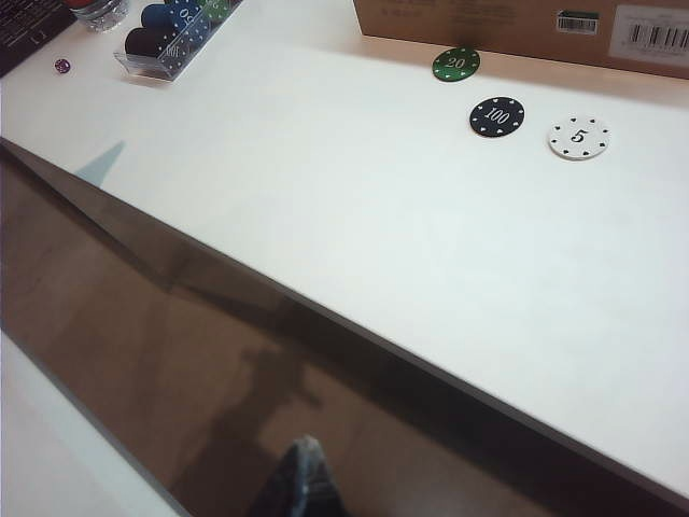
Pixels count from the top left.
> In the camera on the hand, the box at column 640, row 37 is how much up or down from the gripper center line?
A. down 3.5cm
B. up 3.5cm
B
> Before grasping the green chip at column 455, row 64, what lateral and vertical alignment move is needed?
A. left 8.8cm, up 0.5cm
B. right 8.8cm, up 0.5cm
B
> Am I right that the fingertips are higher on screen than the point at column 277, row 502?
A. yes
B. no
A
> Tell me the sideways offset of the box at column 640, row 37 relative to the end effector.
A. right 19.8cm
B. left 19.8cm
A
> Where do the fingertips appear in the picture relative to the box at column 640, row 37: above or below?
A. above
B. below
B
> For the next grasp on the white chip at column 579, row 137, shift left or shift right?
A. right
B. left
A
